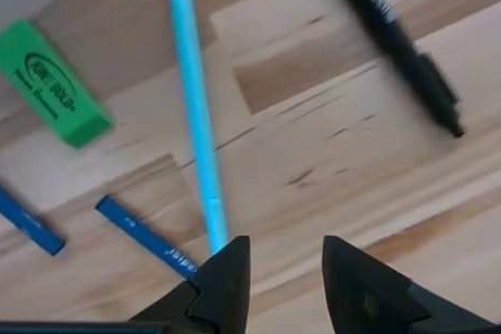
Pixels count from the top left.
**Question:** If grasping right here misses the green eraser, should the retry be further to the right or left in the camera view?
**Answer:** left

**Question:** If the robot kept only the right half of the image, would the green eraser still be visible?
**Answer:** no

